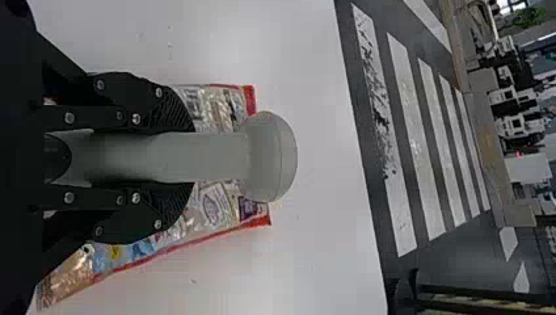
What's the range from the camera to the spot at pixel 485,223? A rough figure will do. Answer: 15 feet.
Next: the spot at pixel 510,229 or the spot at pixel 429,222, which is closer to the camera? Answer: The spot at pixel 429,222.
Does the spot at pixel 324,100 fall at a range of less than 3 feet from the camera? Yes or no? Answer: Yes.
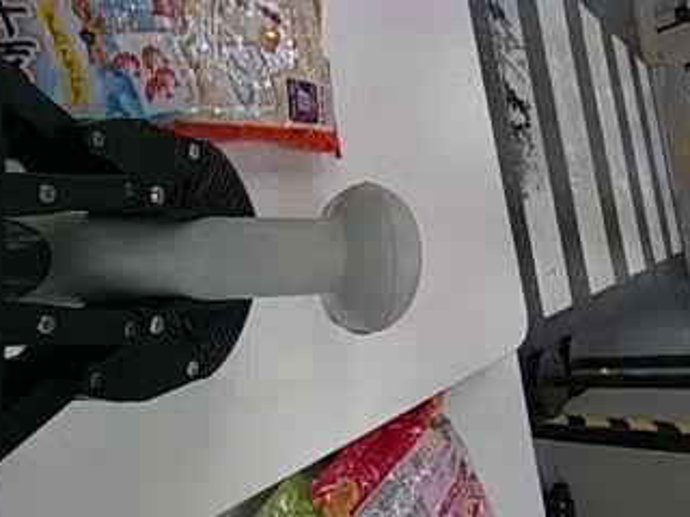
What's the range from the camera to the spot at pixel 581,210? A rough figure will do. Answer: 9 feet.
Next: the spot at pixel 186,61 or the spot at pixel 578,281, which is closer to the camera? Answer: The spot at pixel 186,61.
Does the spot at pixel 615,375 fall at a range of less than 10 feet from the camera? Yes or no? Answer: Yes.
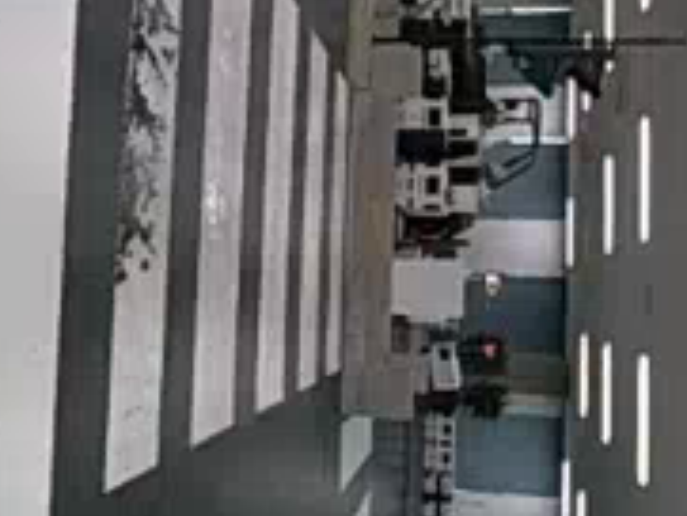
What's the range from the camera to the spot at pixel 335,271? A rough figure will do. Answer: 20 feet.
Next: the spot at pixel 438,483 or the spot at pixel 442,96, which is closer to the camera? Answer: The spot at pixel 442,96.
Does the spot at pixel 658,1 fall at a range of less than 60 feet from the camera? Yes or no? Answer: Yes.
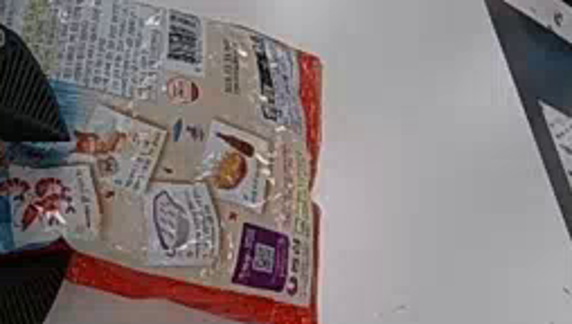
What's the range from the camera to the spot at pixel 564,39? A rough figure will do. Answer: 11 feet.
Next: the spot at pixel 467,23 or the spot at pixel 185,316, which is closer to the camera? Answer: The spot at pixel 185,316.
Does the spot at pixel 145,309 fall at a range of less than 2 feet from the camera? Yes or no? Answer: Yes.
